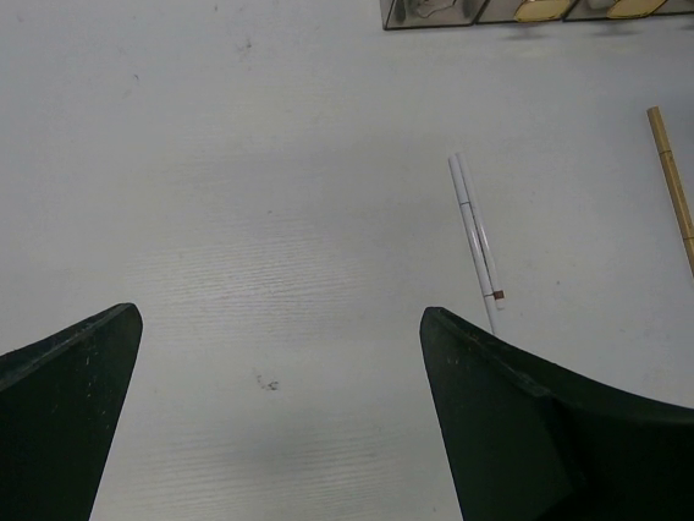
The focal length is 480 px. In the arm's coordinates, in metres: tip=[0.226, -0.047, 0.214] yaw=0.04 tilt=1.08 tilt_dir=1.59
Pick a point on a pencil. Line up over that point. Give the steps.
Pencil: pixel (473, 232)
Going straight down, the gripper lands at: (278, 337)
Offset right in the picture ≈ 0.150 m
Offset up in the picture ≈ 0.081 m
Picture right, in the arm's axes = (cos(yaw), sin(yaw)) = (cos(0.04), sin(0.04)) = (0.999, 0.040)
Picture up, in the arm's axes = (-sin(yaw), cos(yaw)) = (-0.040, 0.999)
Move = offset right × picture right + offset up × picture up = 0.150 × (0.999, 0.040) + 0.081 × (-0.040, 0.999) = (0.147, 0.087) m
Goal = tip + move = (0.226, -0.047) + (0.147, 0.087) = (0.373, 0.040) m
Length of the move = √(0.147² + 0.087²) = 0.171 m
Lined up before moving (within 0.02 m)? 0.171 ≥ 0.02, so no
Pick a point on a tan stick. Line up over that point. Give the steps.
Tan stick: pixel (673, 186)
Going straight down, the gripper lands at: (278, 337)
Offset right in the picture ≈ 0.316 m
Offset up in the picture ≈ 0.121 m
Picture right, in the arm's axes = (cos(yaw), sin(yaw)) = (cos(0.04), sin(0.04)) = (0.999, 0.040)
Picture up, in the arm's axes = (-sin(yaw), cos(yaw)) = (-0.040, 0.999)
Move = offset right × picture right + offset up × picture up = 0.316 × (0.999, 0.040) + 0.121 × (-0.040, 0.999) = (0.311, 0.134) m
Goal = tip + move = (0.226, -0.047) + (0.311, 0.134) = (0.537, 0.087) m
Length of the move = √(0.311² + 0.134²) = 0.339 m
Lined up before moving (within 0.02 m)? 0.339 ≥ 0.02, so no
